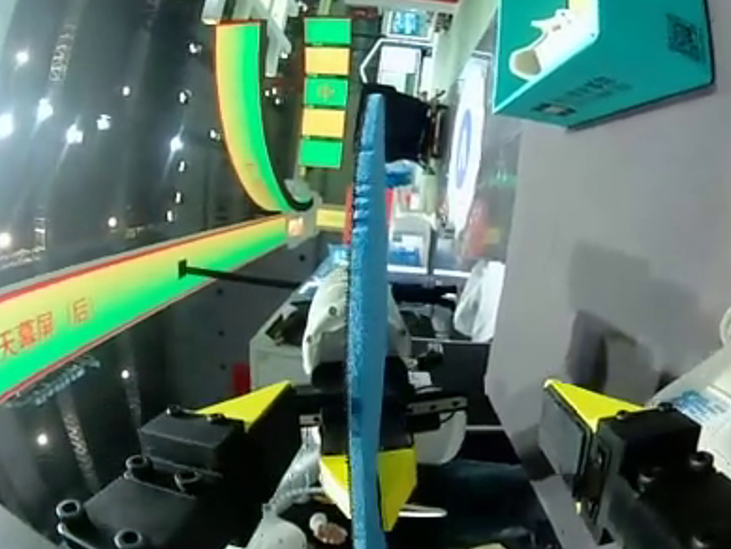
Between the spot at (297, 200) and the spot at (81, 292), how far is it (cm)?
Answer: 465 cm
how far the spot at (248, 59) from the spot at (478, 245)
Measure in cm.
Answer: 562 cm
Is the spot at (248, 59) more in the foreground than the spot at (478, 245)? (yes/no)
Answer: No
